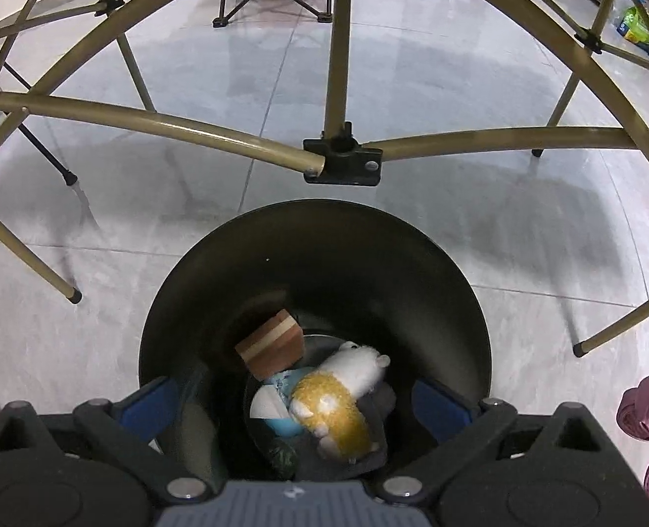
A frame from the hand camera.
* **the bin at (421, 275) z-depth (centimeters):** 26.3
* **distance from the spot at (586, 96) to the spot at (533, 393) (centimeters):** 93.6
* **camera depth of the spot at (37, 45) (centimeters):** 103.1
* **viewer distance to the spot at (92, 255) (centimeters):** 54.0
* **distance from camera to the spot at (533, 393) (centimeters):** 45.0
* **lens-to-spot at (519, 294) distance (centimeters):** 52.1
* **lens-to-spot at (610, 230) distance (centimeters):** 59.2
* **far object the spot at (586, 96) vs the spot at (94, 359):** spot at (586, 96)
